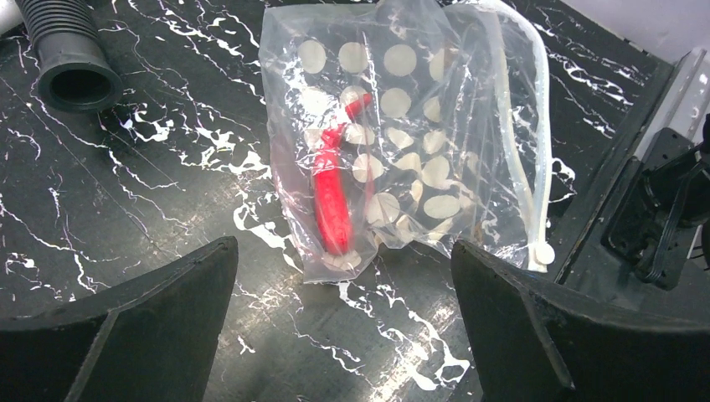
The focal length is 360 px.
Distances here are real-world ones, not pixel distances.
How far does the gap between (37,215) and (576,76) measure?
56.7cm

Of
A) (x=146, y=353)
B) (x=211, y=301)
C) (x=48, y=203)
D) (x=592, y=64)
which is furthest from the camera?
(x=592, y=64)

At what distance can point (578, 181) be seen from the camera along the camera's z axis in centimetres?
36.7

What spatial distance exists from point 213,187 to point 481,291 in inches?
9.61

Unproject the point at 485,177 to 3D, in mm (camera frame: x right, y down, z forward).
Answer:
(131, -26, 346)

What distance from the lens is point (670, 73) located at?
0.483 meters

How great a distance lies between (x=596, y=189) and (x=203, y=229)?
0.378 m

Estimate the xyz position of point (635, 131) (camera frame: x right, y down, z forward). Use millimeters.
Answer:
(335, -85, 416)

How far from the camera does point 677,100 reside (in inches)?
17.85

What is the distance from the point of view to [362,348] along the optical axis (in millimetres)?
264

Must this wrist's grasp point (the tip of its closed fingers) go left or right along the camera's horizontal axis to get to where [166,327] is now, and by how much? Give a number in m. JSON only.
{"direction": "left", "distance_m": 0.044}

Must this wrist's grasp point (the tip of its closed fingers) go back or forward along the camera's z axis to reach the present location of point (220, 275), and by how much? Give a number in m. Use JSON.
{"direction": "back", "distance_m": 0.019}

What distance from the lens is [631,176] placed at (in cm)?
38.2

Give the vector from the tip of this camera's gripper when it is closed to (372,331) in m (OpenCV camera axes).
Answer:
(0.020, 0.077, 0.121)

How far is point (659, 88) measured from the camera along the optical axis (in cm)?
46.2

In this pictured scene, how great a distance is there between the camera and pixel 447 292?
29.3 centimetres

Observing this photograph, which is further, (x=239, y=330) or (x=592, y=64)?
(x=592, y=64)

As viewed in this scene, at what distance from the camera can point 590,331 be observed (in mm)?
65

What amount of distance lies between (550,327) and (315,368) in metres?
0.208

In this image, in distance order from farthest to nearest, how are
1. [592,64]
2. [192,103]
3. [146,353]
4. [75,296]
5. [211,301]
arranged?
[592,64] → [192,103] → [75,296] → [211,301] → [146,353]

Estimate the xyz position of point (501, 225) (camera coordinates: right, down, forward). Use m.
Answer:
(0.139, 0.019, 0.327)

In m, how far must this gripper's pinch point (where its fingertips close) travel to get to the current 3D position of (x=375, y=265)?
0.148

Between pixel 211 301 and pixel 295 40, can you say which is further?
pixel 295 40

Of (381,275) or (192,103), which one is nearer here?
(381,275)

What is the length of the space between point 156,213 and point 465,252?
24.6 centimetres

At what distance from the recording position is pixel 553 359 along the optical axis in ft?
0.249

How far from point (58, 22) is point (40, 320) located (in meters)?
0.301
